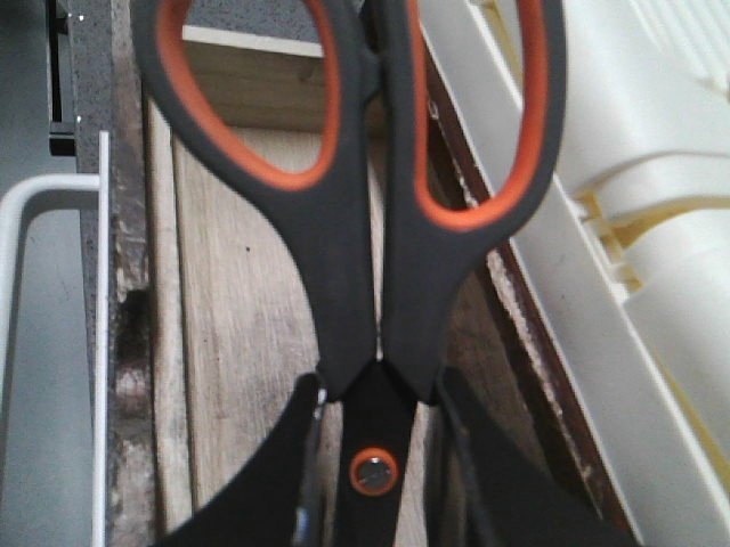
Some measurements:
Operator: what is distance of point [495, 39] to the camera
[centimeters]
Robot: Maybe 19.8 centimeters.
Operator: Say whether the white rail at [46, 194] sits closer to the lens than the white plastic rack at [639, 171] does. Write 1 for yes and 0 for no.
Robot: 0
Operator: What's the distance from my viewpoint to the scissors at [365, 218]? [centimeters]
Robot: Maybe 11.1 centimeters.
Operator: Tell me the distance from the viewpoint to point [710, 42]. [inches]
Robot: The camera is 7.1 inches from point [710, 42].
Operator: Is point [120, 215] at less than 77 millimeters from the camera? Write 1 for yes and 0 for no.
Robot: 0
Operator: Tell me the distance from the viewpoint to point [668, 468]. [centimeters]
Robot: Close to 13.7 centimeters.
